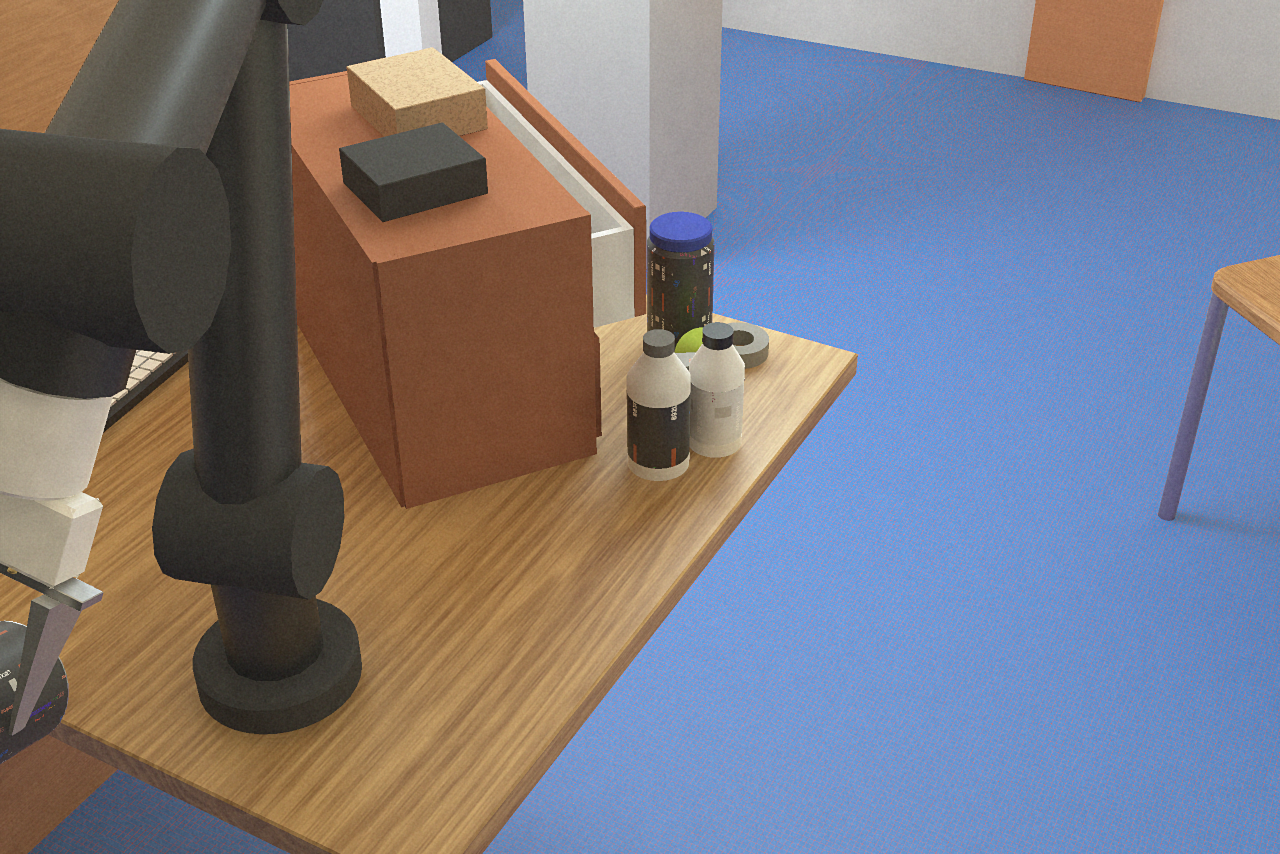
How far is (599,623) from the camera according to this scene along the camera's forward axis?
4.467 ft

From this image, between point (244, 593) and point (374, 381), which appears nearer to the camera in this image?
point (244, 593)

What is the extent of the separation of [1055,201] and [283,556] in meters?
2.70

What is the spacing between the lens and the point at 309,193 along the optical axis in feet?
4.93

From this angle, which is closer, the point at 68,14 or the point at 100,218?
the point at 100,218

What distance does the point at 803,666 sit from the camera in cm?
231.4

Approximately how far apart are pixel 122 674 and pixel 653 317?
2.213 ft

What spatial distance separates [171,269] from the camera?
2.508 feet

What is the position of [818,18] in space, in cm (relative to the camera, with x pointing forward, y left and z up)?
(420.8, -48.1, 110.2)

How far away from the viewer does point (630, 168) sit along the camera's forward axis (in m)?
3.14

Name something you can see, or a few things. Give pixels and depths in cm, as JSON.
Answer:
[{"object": "jar", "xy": [680, 273], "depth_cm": 164.5}]

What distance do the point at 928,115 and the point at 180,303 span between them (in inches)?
130.26

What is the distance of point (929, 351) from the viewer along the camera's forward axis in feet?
9.85

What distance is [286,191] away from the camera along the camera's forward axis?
110.5 centimetres

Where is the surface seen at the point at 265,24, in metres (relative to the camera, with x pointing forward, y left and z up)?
(1.048, 0.252, 0.270)

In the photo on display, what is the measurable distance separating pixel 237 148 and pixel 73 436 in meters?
0.34

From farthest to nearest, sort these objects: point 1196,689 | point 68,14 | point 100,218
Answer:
1. point 1196,689
2. point 68,14
3. point 100,218

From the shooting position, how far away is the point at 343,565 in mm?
1425
